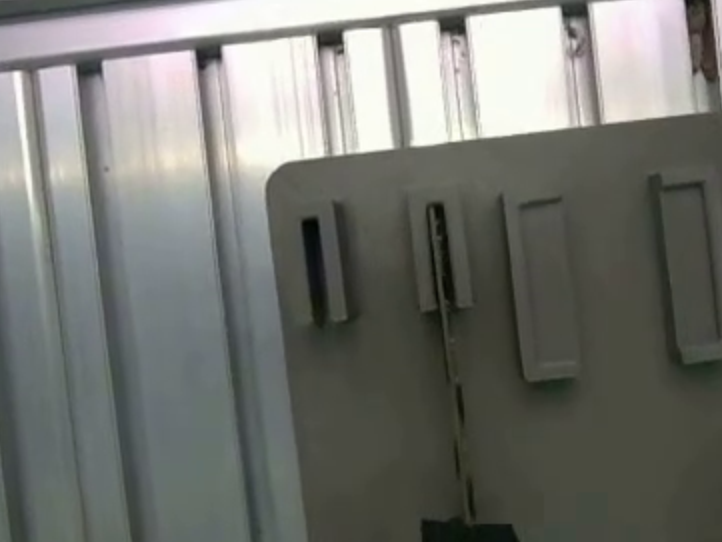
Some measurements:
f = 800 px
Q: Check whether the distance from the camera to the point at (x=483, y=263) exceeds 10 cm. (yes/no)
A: yes
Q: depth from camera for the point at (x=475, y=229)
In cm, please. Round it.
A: approx. 25 cm
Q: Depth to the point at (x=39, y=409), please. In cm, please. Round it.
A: approx. 27 cm
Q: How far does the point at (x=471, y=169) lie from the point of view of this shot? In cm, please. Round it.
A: approx. 25 cm
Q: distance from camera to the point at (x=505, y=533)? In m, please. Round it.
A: approx. 0.15 m
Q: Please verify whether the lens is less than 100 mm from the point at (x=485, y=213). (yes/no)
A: no
